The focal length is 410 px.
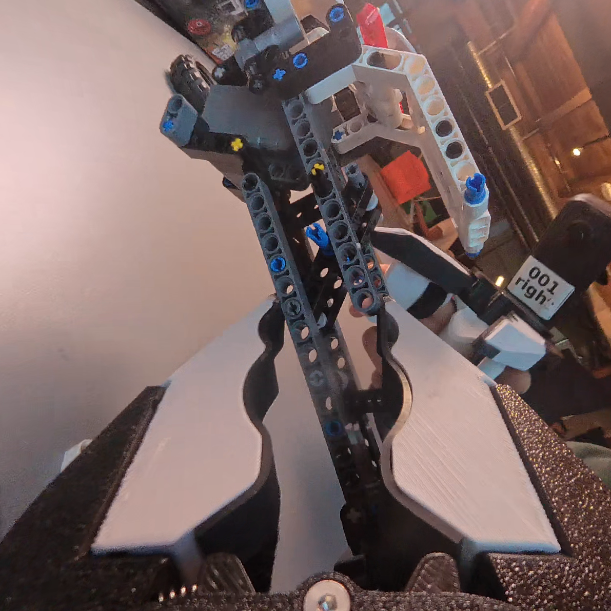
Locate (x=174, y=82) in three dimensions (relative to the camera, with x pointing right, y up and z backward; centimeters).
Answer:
(-11.1, 18.9, -39.5)

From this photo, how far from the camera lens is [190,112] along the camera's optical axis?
5.71 inches

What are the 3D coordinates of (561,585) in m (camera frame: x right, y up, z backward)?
(0.036, -0.040, -0.052)

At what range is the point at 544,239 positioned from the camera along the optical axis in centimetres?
27.8

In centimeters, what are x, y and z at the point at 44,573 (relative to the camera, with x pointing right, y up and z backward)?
(-3.7, -3.9, -5.9)

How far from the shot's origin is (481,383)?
0.091 meters

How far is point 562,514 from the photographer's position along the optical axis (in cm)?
6.1

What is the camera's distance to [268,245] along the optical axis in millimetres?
138

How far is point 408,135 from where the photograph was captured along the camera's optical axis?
0.144m

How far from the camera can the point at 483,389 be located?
9.0cm

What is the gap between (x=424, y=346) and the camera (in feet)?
0.348

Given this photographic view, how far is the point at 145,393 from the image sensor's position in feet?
0.308
